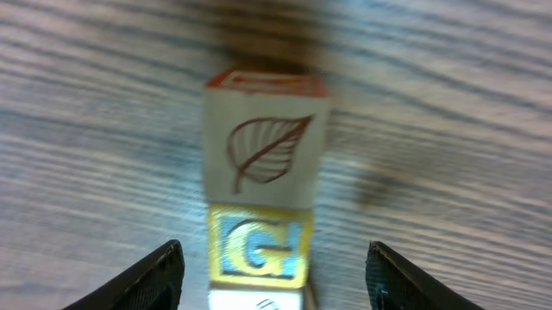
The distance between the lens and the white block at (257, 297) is 9 centimetres.
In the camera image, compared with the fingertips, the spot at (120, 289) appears lower.
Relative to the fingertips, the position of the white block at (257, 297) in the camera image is lower.
